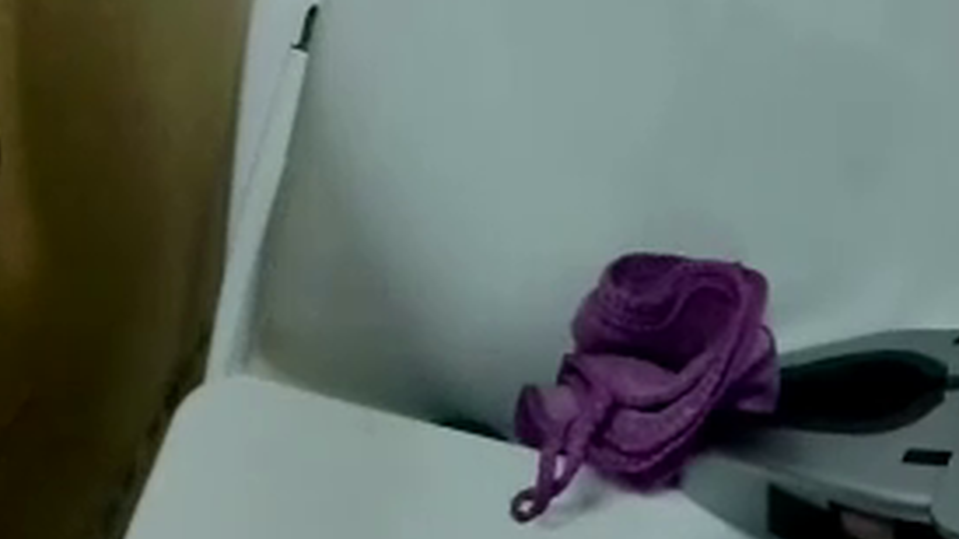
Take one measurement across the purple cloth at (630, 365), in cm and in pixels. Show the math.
Real span ~ 7.0 cm
Edges: (607, 272), (661, 486)
Apparent span = sqrt((661 - 607)**2 + (486 - 272)**2) = 221 px
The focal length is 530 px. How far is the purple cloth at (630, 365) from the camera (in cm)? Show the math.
Distance = focal length * real span / apparent span = 530 * 7.0 / 221 = 16.8 cm
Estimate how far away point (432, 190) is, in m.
0.153
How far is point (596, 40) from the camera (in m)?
0.126
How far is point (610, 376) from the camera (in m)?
0.161
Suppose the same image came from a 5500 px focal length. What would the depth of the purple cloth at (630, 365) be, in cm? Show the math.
Distance = focal length * real span / apparent span = 5500 * 7.0 / 221 = 174.2 cm
